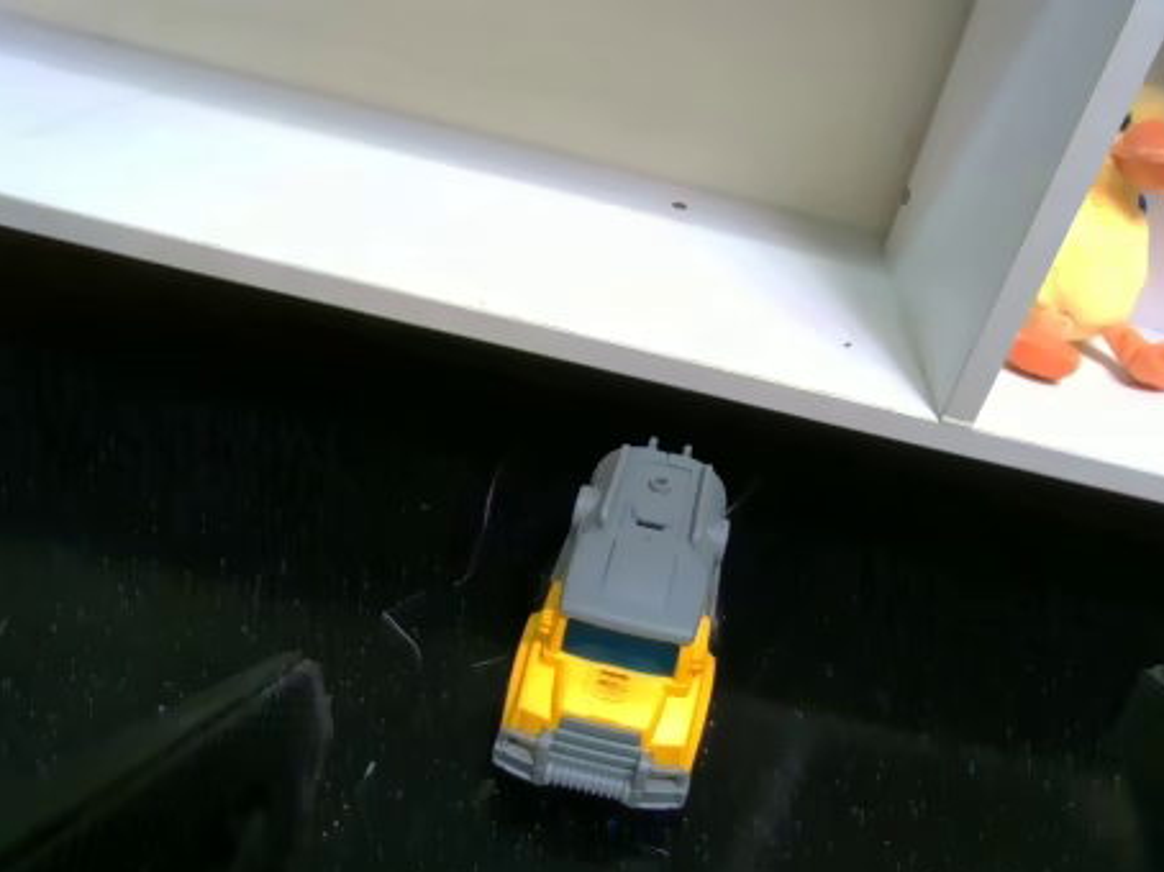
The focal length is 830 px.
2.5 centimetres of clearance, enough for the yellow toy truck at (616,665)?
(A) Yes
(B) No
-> (B)
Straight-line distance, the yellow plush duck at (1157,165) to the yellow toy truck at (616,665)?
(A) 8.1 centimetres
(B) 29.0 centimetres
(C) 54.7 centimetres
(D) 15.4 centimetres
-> (B)
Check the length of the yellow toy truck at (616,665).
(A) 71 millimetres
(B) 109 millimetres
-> (B)
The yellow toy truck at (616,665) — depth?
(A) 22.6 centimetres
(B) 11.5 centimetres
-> (A)
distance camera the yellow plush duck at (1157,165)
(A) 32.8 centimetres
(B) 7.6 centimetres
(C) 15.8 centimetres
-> (A)
